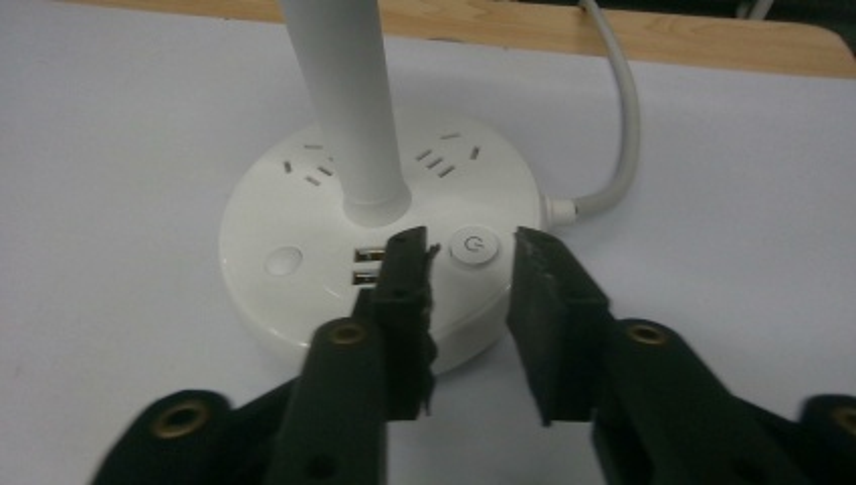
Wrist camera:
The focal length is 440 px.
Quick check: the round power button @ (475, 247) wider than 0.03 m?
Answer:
No.
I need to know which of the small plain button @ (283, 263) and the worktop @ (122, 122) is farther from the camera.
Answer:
worktop
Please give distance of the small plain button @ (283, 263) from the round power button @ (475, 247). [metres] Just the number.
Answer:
0.064
